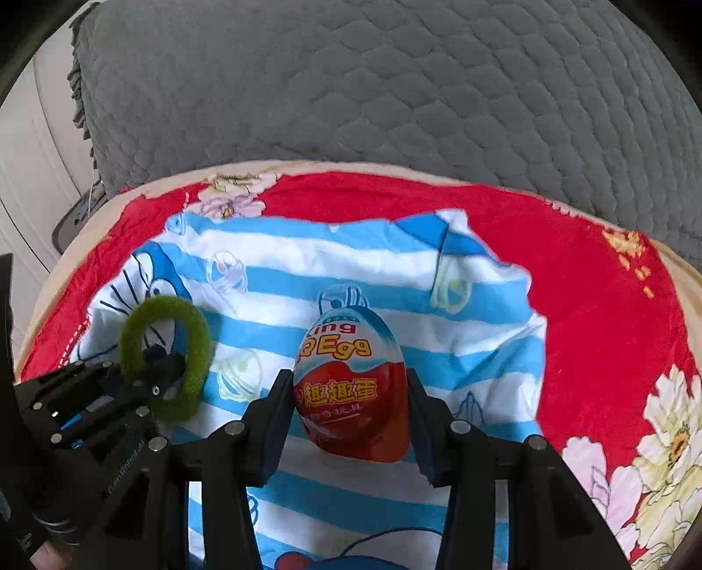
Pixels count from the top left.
What's the camera depth reading for the spot at pixel column 214, row 172, in inches? Answer in JSON.
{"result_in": 13.4}
What's the camera depth reading for the spot at pixel column 242, row 427, in inches? Answer in JSON.
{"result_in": 2.9}
What's the camera depth reading for the spot at pixel column 232, row 317, in inches? Answer in JSON.
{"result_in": 7.4}
What's the camera depth reading for the spot at pixel column 316, row 360, in inches? Answer in JSON.
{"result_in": 4.0}
What's the camera depth reading for the spot at pixel column 499, row 225, in inches? Answer in JSON.
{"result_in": 8.3}
What's the camera depth reading for the spot at pixel column 400, row 168, in inches? Answer in JSON.
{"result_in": 12.8}
Is distance camera to the spot at pixel column 176, row 302 smaller than 13 inches? Answer in JSON.
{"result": true}
